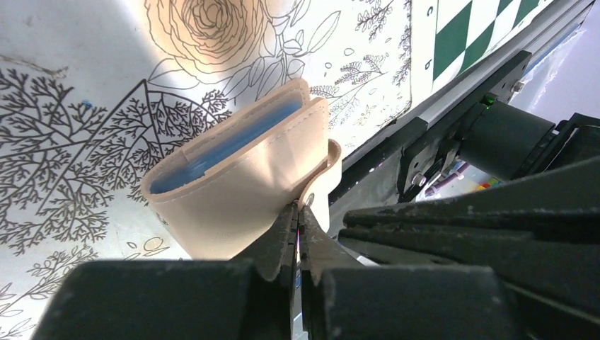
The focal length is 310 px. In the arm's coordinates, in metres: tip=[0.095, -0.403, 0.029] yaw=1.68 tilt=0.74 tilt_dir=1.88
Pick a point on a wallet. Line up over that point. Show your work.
Wallet: pixel (261, 162)
Spot straight below the gripper: (274, 192)
Offset right in the image: about -0.018 m
Offset up in the image: about 0.041 m
Image right, in the arm's axes = (cos(yaw), sin(yaw)) = (cos(1.68), sin(1.68)) = (-0.109, 0.994)
Image up, in the arm's axes = (-sin(yaw), cos(yaw)) = (-0.994, -0.109)
Move = offset right * image right + offset up * image up = -0.018 * (-0.109, 0.994) + 0.041 * (-0.994, -0.109) = (-0.039, -0.022) m
Goal = tip + move = (0.095, -0.403) + (-0.039, -0.022) = (0.056, -0.425) m
Length of the move = sqrt((-0.039)^2 + (-0.022)^2) = 0.045 m
Lined up before the move (within 0.02 m)? 0.045 >= 0.02, so no
